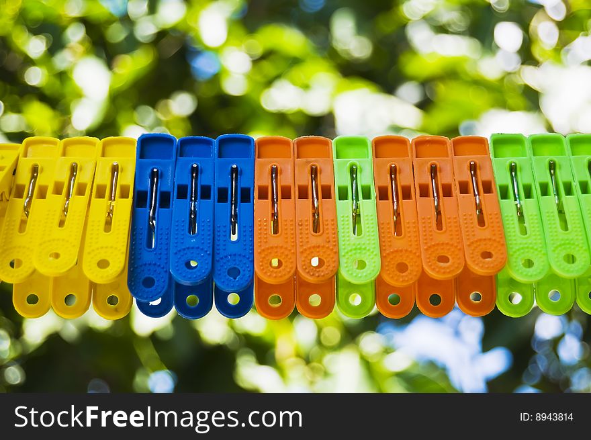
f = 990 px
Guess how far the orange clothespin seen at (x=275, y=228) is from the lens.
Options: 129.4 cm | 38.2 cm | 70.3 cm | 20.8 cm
38.2 cm

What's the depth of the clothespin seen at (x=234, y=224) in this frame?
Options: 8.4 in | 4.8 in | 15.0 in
15.0 in

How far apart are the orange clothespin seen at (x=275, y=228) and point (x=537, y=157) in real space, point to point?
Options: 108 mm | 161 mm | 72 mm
108 mm

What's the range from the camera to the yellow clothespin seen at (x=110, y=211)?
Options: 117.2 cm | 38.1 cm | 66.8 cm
38.1 cm

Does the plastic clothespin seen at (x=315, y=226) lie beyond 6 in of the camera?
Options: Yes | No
Yes

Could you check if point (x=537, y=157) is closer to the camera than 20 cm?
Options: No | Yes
No

